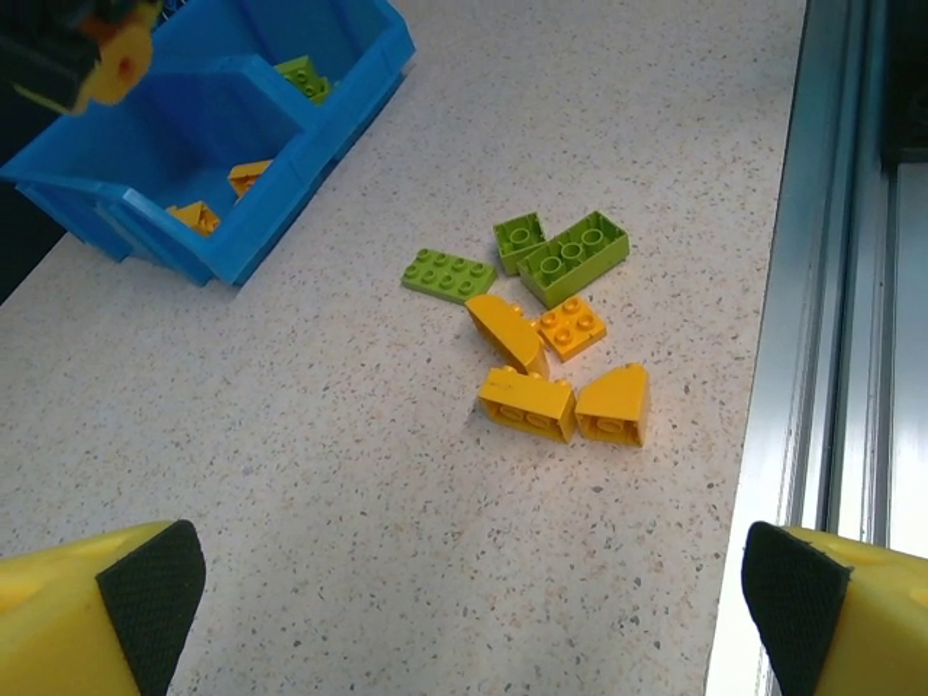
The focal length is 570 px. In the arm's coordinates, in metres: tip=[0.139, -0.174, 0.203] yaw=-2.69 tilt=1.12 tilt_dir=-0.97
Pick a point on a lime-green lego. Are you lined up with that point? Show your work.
Lime-green lego: pixel (569, 261)
Where the gripper would land if lowered vertically: (604, 677)
Offset right in the image: about 0.010 m (measured parallel to the ground, though from here the point appears left of the landing spot)
Offset up in the image: about 0.223 m
Image right, in the arm's axes = (cos(yaw), sin(yaw)) = (cos(-2.69), sin(-2.69)) = (-0.900, -0.436)
Image up, in the arm's axes = (-sin(yaw), cos(yaw)) = (0.436, -0.900)
Move = offset right * image right + offset up * image up = 0.010 * (-0.900, -0.436) + 0.223 * (0.436, -0.900) = (0.088, -0.205) m
Target = tip + move = (0.139, -0.174) + (0.088, -0.205) = (0.227, -0.379) m
Length of the move = sqrt(0.088^2 + (-0.205)^2) = 0.223 m
Lined up (within 0.02 m)? 0.223 >= 0.02, so no
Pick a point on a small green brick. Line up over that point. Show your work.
Small green brick: pixel (519, 235)
Where the gripper would land if lowered vertically: (604, 677)
Offset right in the image: about -0.020 m
Offset up in the image: about 0.257 m
Image right, in the arm's axes = (cos(yaw), sin(yaw)) = (cos(-2.69), sin(-2.69)) = (-0.900, -0.436)
Image up, in the arm's axes = (-sin(yaw), cos(yaw)) = (0.436, -0.900)
Move = offset right * image right + offset up * image up = -0.020 * (-0.900, -0.436) + 0.257 * (0.436, -0.900) = (0.130, -0.223) m
Target = tip + move = (0.139, -0.174) + (0.130, -0.223) = (0.269, -0.397) m
Length of the move = sqrt(0.130^2 + (-0.223)^2) = 0.258 m
Lined up before moving (within 0.02 m)? 0.258 >= 0.02, so no
